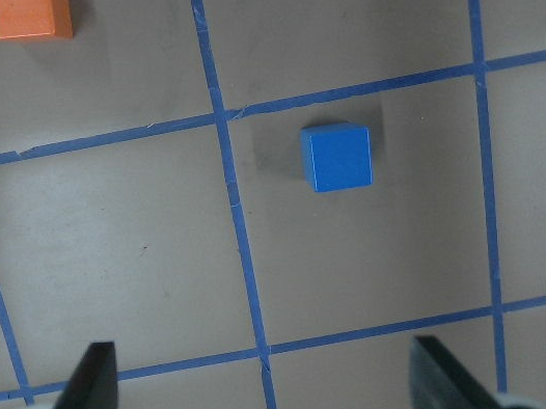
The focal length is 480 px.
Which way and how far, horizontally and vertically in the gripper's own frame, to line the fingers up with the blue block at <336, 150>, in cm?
7.8 cm right and 5.3 cm up

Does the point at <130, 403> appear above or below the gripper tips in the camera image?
below

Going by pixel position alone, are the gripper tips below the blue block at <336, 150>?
yes

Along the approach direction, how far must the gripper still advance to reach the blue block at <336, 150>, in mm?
236 mm

